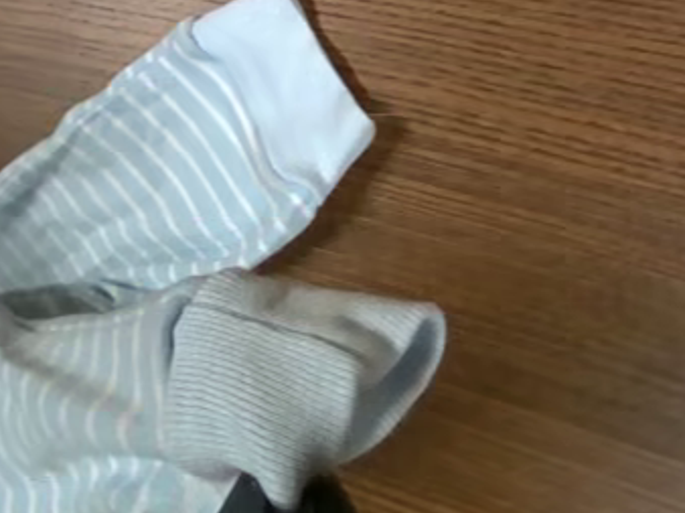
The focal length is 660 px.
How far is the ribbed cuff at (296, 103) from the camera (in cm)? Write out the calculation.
Physical span ≈ 6.6 cm
Edge pixels: (235, 1), (340, 175)
Span in pixels = √((340 - 235)² + (175 - 1)²) = 203 px
Distance = focal length × physical span / span in pixels = 660 × 6.6 / 203 = 21.5 cm
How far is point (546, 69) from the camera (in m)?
0.195
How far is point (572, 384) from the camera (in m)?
0.213
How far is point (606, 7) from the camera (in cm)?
18.7
